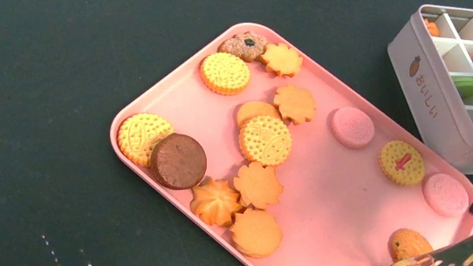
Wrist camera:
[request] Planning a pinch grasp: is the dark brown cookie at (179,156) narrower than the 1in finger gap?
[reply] no
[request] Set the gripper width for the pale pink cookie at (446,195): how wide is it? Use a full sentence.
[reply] Edge to edge, the pale pink cookie at (446,195) spans 1.8in.
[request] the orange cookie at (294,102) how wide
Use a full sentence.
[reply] From the image, the width of the orange cookie at (294,102) is estimated at 1.6in.
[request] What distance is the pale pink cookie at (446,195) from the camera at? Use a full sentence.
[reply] The pale pink cookie at (446,195) lies at roughly 14.2in from the camera.
